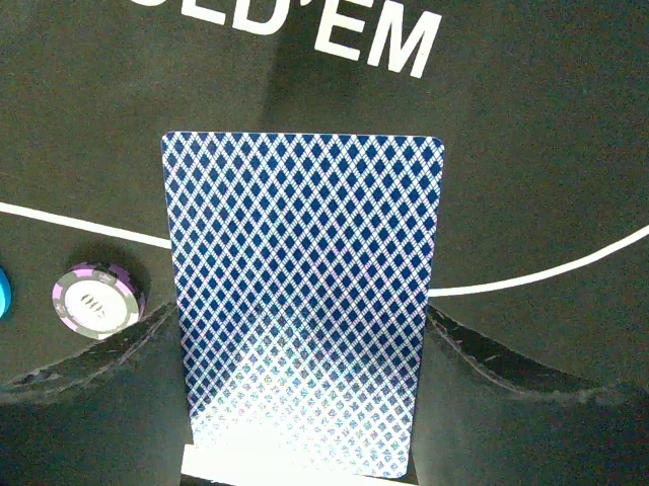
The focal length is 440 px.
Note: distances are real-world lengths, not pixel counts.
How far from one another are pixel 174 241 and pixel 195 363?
0.034 meters

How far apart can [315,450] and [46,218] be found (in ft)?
0.502

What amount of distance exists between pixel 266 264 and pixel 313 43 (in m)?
0.095

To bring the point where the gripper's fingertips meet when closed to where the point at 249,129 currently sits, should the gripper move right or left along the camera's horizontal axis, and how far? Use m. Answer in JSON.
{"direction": "left", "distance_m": 0.020}

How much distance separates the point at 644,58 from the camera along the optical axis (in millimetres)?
167

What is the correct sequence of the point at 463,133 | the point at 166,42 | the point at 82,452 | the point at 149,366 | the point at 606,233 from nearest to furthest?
the point at 82,452
the point at 149,366
the point at 166,42
the point at 463,133
the point at 606,233

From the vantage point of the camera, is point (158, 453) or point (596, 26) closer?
point (158, 453)

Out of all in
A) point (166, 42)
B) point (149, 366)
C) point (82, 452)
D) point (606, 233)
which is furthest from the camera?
point (606, 233)

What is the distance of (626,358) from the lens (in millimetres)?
234

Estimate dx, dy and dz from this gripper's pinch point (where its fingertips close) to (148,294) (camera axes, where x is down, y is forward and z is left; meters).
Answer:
(0.006, 0.056, 0.075)

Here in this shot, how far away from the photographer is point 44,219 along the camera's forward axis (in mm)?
185

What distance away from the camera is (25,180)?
17.7 centimetres

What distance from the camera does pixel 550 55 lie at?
0.165 m

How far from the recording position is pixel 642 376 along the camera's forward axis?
9.42 inches

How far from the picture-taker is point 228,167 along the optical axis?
0.325 feet

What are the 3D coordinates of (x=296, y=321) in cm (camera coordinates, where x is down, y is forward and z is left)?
(1.9, 10.8, 0.7)

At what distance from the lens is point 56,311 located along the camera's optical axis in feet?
0.679

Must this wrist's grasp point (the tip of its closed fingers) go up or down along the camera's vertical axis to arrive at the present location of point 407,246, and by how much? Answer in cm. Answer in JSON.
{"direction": "up", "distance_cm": 1.7}

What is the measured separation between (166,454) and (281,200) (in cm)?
6.7

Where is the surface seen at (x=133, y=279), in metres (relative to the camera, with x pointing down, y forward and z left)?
(0.017, 0.198, 0.089)

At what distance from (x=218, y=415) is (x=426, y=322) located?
0.061m

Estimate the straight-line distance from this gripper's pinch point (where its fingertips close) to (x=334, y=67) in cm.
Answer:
8.6

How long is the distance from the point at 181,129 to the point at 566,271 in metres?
0.183

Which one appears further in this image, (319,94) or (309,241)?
(319,94)

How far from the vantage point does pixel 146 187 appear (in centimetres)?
18.1

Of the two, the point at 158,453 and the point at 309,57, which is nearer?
the point at 158,453

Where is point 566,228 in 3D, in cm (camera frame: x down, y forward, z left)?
(-0.7, 19.8, -10.6)
